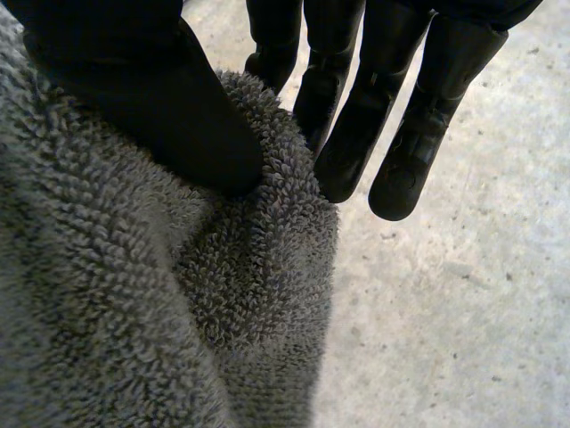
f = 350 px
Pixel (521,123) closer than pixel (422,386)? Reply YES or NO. NO.
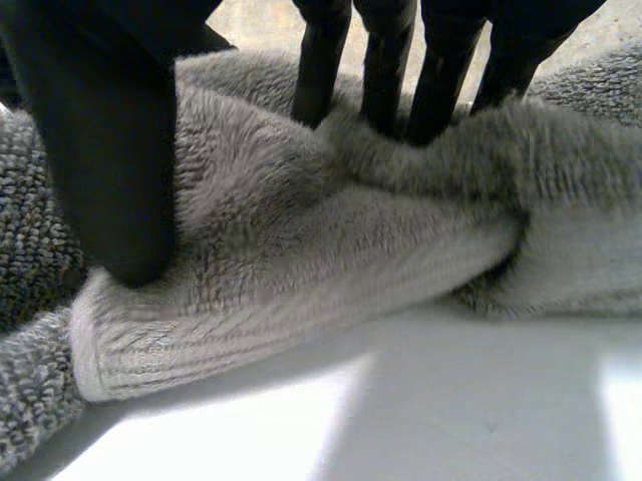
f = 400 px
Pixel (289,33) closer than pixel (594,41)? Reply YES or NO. NO.
